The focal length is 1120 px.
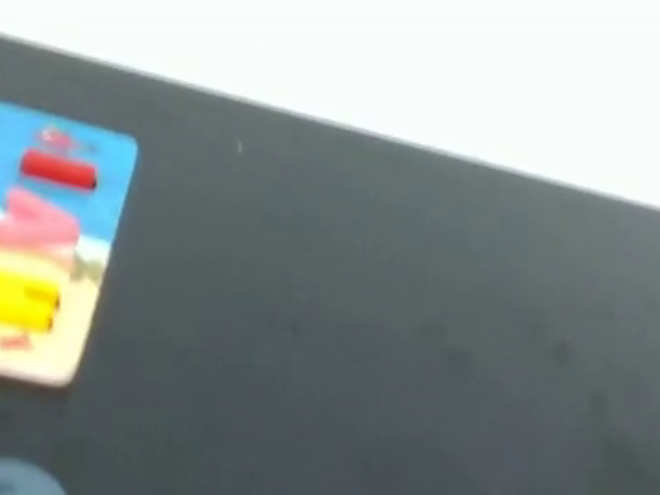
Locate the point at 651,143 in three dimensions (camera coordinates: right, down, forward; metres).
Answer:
(0.172, -0.056, 0.599)

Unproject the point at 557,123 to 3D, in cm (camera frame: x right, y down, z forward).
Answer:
(12.1, -6.6, 59.4)

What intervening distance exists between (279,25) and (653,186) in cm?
22.4

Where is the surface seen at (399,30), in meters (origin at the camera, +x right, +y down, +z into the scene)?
(0.036, -0.111, 0.567)

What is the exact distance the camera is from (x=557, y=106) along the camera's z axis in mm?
588

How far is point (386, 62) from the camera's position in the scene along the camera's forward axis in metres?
0.576

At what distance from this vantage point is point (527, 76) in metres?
0.579

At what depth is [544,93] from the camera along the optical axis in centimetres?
58.4

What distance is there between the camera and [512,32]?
1.858 feet

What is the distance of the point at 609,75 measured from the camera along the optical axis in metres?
0.578

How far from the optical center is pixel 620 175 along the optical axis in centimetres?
61.0

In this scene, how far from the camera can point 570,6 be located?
21.96 inches

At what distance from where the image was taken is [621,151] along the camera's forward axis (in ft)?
1.975
